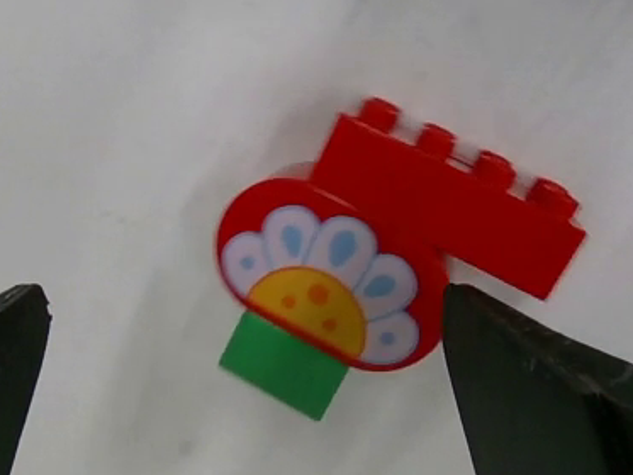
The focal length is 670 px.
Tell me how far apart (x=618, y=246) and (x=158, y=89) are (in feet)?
0.450

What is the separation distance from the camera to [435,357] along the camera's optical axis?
0.200 meters

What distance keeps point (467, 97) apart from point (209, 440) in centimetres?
13.7

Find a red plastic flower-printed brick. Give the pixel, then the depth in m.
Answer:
(404,217), 0.160 m

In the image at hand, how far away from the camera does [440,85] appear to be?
182 millimetres

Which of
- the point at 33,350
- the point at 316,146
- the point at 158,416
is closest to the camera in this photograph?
the point at 33,350

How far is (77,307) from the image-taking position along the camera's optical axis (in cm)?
22.1

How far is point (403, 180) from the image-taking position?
0.522 ft

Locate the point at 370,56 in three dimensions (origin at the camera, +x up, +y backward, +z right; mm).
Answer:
(50, -183, 15)

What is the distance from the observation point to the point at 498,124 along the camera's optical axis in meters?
0.181

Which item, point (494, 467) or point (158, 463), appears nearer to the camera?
point (494, 467)

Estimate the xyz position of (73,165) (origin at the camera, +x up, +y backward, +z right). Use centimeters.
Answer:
(2.3, -20.8, -7.8)

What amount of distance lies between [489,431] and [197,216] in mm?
114

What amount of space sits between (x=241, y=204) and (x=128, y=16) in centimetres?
7.3

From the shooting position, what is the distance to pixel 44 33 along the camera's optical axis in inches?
7.85

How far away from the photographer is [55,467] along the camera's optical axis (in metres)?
0.239

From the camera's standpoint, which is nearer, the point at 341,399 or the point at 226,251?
the point at 226,251

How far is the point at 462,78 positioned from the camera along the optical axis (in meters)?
0.180
